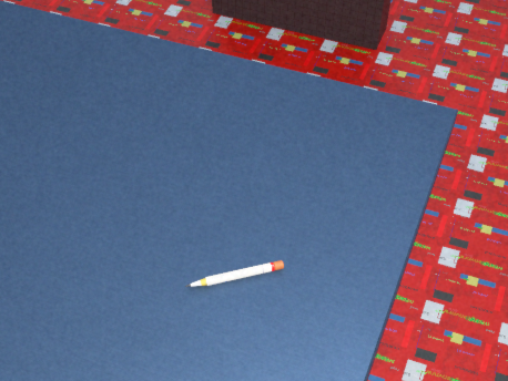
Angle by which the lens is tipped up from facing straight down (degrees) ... 44
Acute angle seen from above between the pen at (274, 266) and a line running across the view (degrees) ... 17
